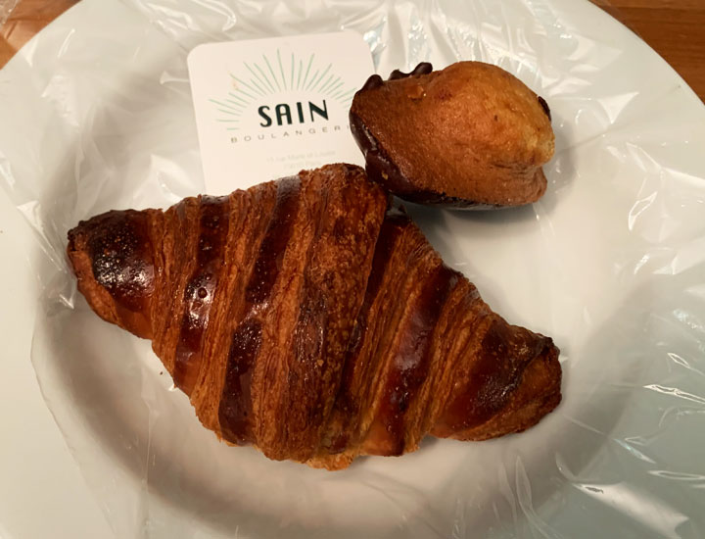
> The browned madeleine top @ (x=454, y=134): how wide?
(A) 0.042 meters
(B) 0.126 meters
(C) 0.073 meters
(A)
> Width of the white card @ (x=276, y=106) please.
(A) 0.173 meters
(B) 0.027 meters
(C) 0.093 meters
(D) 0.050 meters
(D)
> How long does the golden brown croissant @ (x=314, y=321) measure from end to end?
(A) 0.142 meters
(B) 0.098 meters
(A)
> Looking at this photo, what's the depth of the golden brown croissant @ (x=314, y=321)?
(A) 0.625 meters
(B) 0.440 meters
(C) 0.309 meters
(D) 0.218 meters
(D)
